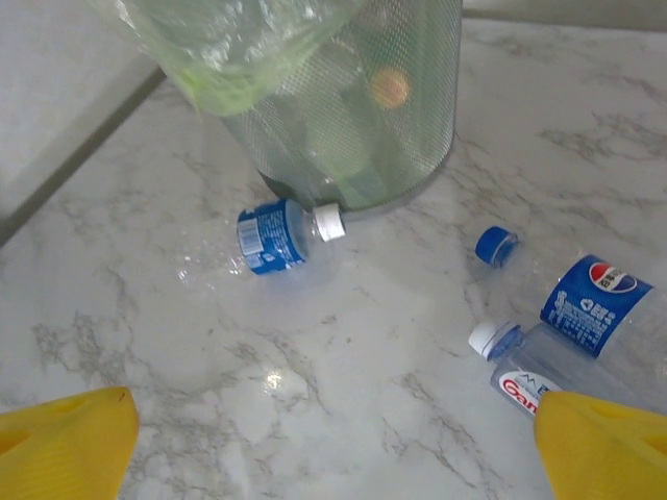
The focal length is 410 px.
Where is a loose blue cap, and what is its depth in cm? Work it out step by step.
Location: (497, 243)
Edge pixels: (484, 262), (506, 229)
Size in pixels = sqrt((506 - 484)**2 + (262 - 229)**2) = 40 px
Actual size ~ 3.1 cm
Distance from the camera = focal length * actual size / size in pixels = 410 * 3.1 / 40 = 31.8 cm
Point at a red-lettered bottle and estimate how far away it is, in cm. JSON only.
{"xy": [518, 391], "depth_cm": 25.1}
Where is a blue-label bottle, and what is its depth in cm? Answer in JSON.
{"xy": [273, 236], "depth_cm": 34.8}
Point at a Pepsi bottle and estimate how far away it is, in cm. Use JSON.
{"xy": [594, 306], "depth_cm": 25.2}
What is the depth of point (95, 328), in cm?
42.4
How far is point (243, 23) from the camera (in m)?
0.21
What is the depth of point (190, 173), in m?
0.51
